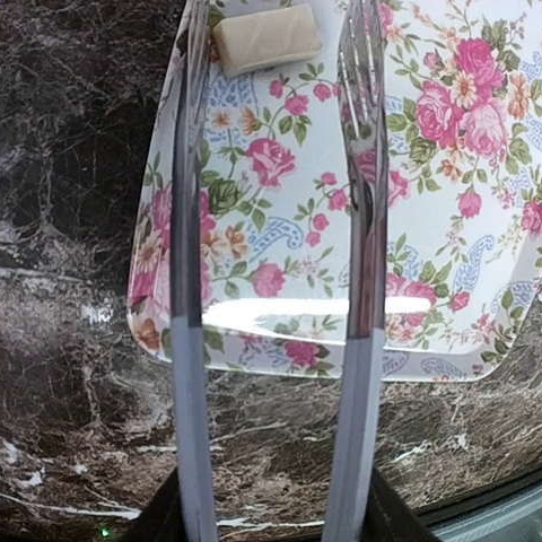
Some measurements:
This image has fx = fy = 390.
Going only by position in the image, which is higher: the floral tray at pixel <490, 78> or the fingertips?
the floral tray at pixel <490, 78>
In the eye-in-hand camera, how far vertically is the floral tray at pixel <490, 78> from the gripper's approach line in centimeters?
up 11.2 cm
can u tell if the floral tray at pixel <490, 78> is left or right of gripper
right
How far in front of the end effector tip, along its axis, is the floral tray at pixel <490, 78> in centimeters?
~11.4 cm
